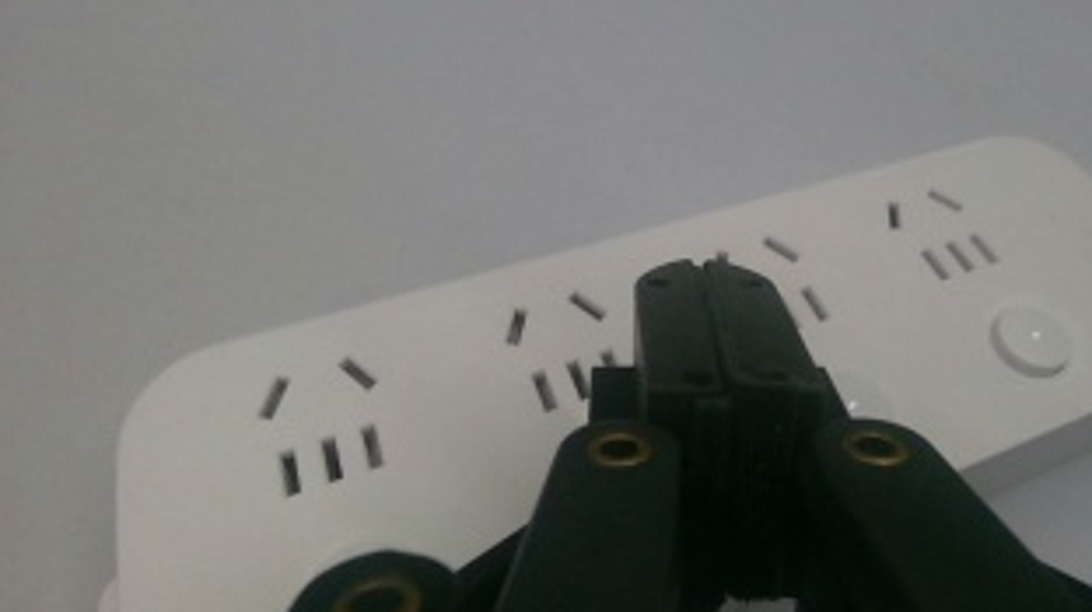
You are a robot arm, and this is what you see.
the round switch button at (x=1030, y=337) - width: 1.5 cm
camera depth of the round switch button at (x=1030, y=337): 14.6 cm
